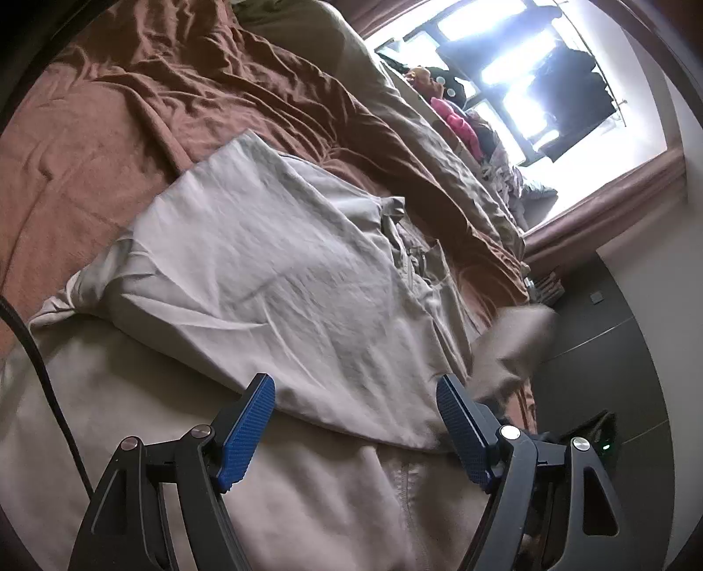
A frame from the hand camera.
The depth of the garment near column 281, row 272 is 225 millimeters.
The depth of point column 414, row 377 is 301 millimeters.
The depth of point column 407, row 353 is 315 millimeters.
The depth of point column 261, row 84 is 360 millimeters.
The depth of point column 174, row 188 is 174 millimeters.
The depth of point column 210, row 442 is 67 millimeters.
